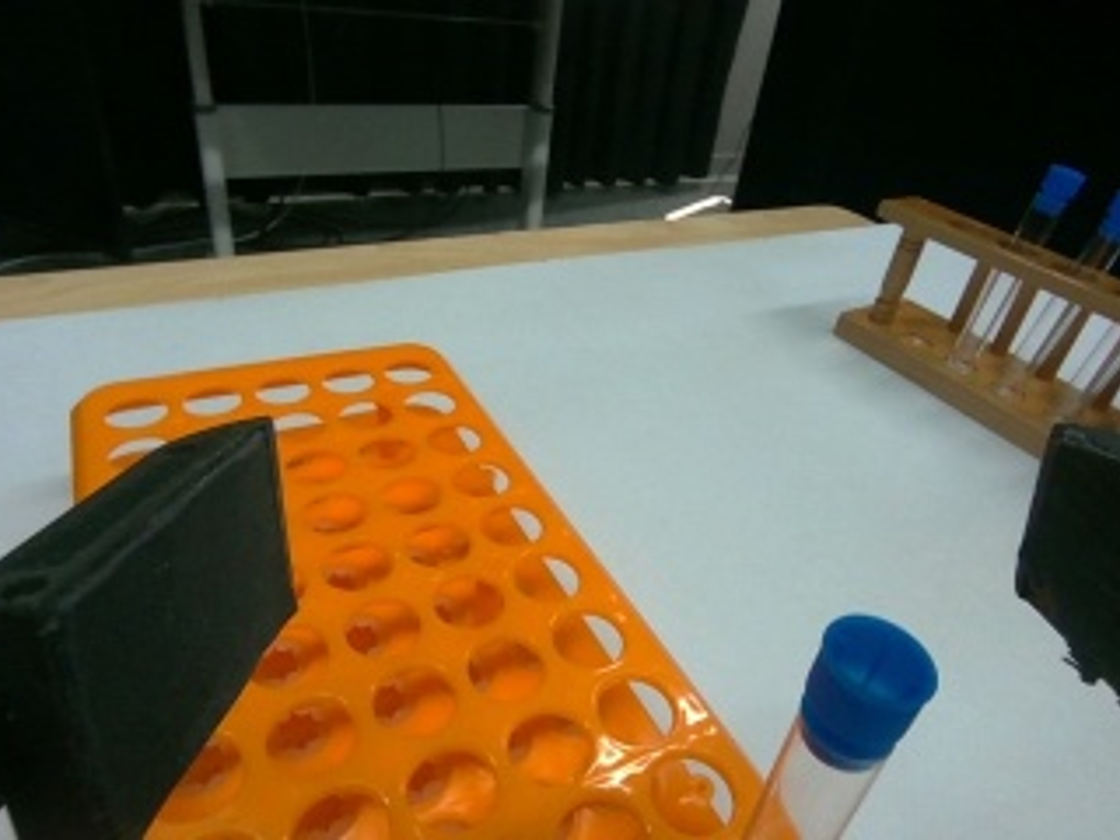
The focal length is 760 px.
How long do you think the blue cap at (873, 677) is? Reply in plain English. Around 0.022 metres long.
Is the blue cap at (873, 677) small enough across to fit a 0.029 metres opening? yes
Ranking the test tube at (1062, 183) and the blue cap at (873, 677) by distance from the camera, which comes out farther? Reply in plain English. Probably the test tube.
Compute the depth of the orange rack at (470, 705) in camera coordinates. Reply in plain English. About 0.170 metres.
